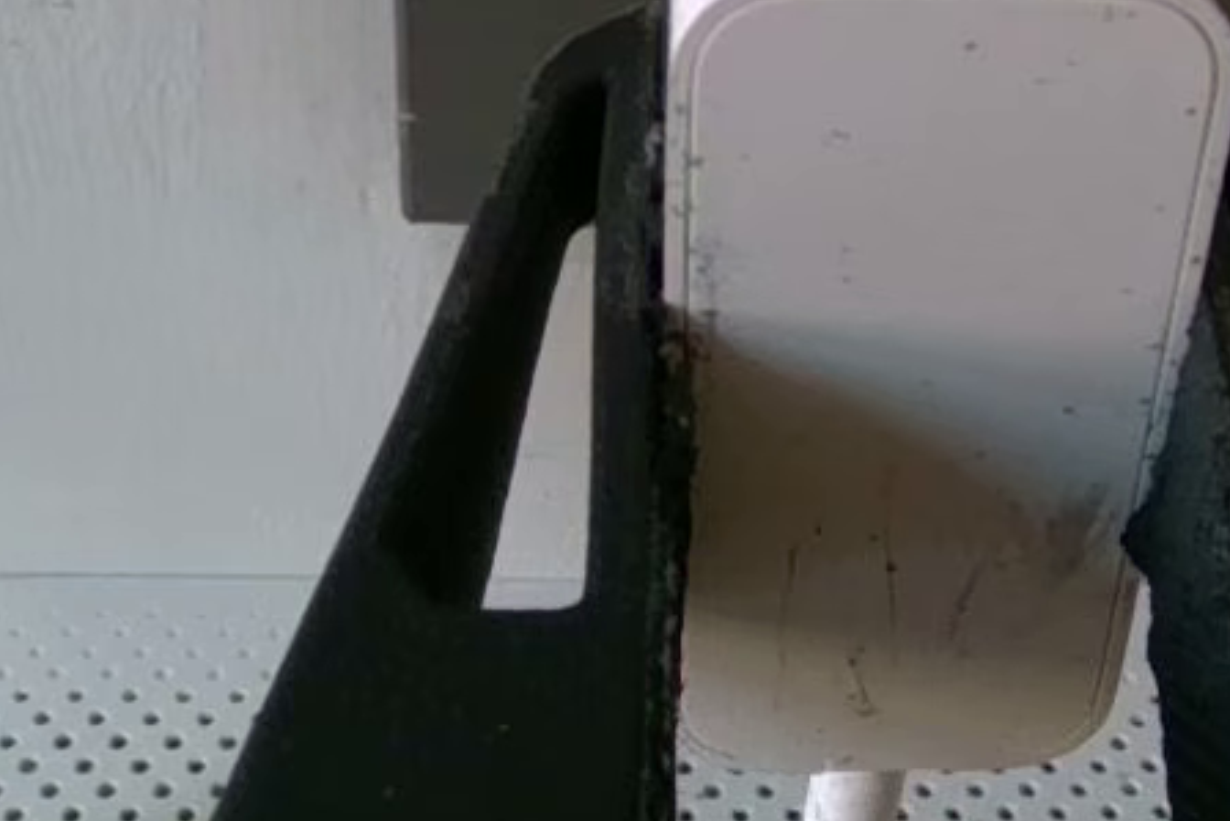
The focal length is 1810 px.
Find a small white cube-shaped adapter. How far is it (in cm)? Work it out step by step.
Position in the image: (959, 72)
Edge pixels: (666, 233), (1207, 244)
Span in the image = sqrt((1207 - 666)^2 + (244 - 233)^2) = 541 px
Real span: about 2.8 cm
Depth = focal length * real span / span in the image = 1810 * 2.8 / 541 = 9.4 cm
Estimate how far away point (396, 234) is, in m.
0.20
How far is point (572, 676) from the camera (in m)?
0.08
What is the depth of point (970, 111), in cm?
8.8
